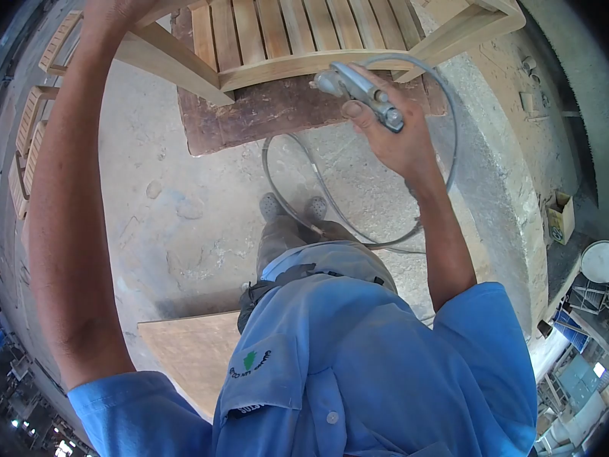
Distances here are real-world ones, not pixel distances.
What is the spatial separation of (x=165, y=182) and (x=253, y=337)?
1.23 m

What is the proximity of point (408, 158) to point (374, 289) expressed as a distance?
234 millimetres

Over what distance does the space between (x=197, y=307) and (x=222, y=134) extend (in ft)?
4.11

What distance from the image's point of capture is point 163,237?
4.096 feet

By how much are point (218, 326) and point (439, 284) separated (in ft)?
3.80

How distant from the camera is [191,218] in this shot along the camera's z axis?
122.3 centimetres

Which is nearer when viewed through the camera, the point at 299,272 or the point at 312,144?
the point at 299,272

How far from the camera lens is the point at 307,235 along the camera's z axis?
1032mm

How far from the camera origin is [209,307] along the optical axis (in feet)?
4.58

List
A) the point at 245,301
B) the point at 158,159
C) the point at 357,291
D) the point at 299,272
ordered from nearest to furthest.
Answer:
1. the point at 357,291
2. the point at 299,272
3. the point at 245,301
4. the point at 158,159

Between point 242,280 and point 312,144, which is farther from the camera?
point 242,280

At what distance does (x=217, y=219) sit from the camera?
4.036 ft

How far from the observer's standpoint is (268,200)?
3.856 ft

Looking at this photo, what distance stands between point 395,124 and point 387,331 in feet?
0.75

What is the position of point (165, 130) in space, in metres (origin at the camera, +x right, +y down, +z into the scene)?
(-0.787, -0.576, 1.084)

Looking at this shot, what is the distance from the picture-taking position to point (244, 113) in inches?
20.56

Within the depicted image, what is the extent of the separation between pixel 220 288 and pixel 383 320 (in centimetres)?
128.8

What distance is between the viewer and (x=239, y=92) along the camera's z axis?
503 mm

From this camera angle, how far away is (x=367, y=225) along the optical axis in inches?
50.18

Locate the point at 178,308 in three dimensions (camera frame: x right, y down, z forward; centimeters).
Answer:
(-87.9, 55.2, 139.7)

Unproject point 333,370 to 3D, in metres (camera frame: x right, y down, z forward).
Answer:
(0.031, 0.141, 0.202)

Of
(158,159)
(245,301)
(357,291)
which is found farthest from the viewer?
(158,159)
